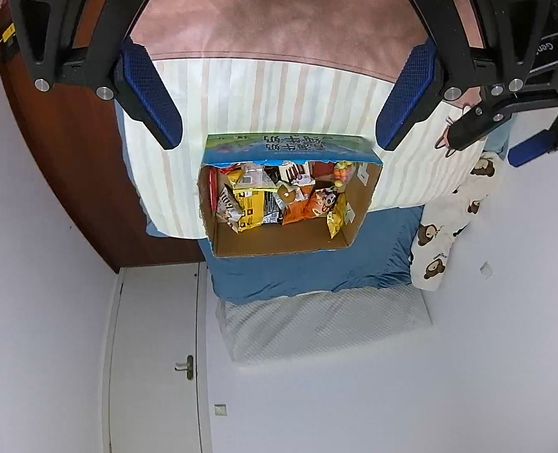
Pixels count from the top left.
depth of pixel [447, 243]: 4.3ft
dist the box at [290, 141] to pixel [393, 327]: 5.5ft
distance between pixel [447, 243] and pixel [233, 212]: 4.6ft
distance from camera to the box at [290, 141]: 1.5ft
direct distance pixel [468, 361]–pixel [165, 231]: 6.0ft
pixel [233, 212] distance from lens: 1.7ft
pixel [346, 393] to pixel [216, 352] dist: 3.1ft
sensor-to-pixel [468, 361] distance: 3.7ft
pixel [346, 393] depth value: 4.5ft
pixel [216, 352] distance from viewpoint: 5.3ft
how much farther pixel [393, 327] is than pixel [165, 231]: 3.2ft
